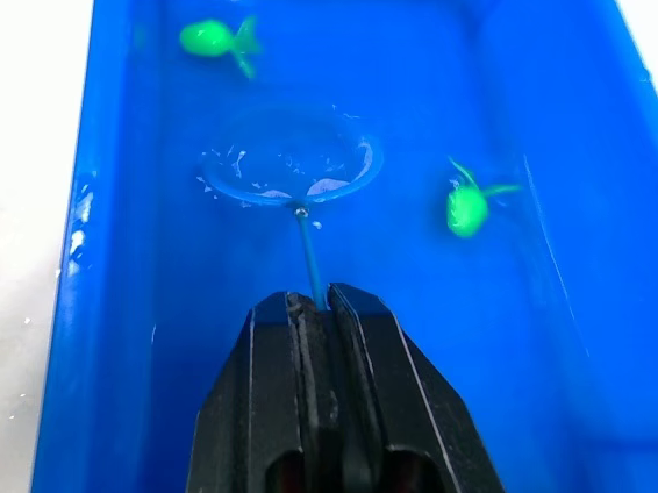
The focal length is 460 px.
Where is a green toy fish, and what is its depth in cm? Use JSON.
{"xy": [209, 37], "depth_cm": 19.2}
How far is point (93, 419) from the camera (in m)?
0.090
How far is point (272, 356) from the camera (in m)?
0.067
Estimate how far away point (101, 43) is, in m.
0.125
